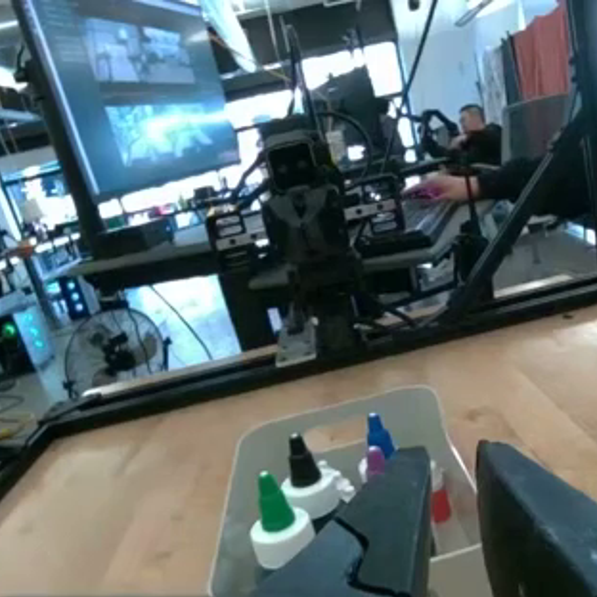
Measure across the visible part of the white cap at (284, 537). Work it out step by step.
Real span ≈ 2.7 cm
Opposite edges: (253, 551), (311, 526)
Apparent span = √((311 - 253)² + (551 - 526)²) = 63 px
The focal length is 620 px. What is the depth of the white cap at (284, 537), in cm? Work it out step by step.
Distance = focal length × real span / apparent span = 620 × 2.7 / 63 = 26.6 cm
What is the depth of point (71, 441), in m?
0.732
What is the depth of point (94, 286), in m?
1.269
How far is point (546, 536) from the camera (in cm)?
7.1
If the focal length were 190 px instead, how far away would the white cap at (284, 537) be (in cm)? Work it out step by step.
Distance = focal length × real span / apparent span = 190 × 2.7 / 63 = 8.1 cm
